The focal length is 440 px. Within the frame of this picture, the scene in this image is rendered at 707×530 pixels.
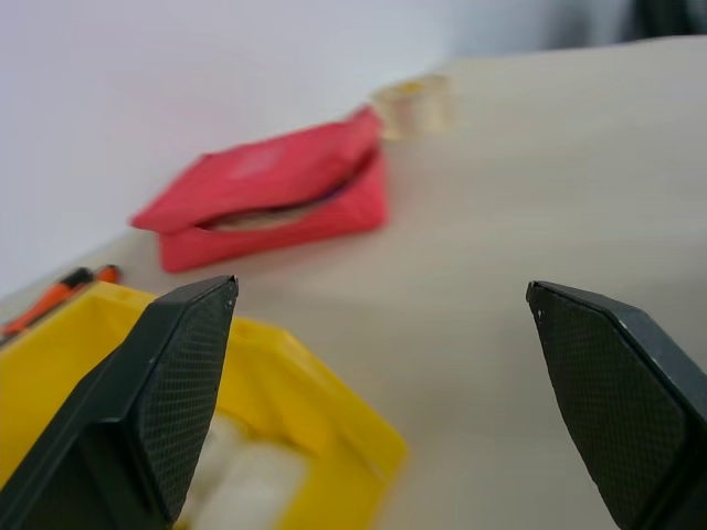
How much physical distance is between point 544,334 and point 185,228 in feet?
1.197

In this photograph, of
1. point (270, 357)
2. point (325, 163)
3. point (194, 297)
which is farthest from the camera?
point (325, 163)

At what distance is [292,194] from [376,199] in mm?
68

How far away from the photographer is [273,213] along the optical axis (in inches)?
14.38

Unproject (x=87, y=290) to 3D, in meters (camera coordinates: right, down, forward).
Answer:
(-0.144, 0.013, 0.235)

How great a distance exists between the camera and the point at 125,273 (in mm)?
449

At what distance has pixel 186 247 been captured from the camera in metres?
0.407

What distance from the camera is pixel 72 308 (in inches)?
8.85

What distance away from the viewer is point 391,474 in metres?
0.168

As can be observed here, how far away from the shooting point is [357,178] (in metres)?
0.358

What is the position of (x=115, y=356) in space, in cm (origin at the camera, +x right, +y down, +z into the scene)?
(-3.5, 1.3, 6.4)

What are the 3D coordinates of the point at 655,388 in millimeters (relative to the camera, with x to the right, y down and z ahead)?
(43, 17, 61)

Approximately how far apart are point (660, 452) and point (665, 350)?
0.049 ft

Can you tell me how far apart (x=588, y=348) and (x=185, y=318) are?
7.0 cm

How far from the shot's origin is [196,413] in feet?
0.243

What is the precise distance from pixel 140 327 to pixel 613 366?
0.251 ft

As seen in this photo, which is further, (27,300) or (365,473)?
(27,300)

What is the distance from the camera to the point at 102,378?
2.41 inches

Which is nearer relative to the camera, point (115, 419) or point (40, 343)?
point (115, 419)

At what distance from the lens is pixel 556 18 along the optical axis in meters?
0.878

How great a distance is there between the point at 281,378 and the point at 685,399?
0.133 m

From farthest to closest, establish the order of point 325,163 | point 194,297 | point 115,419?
point 325,163 → point 194,297 → point 115,419

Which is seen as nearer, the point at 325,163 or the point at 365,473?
the point at 365,473
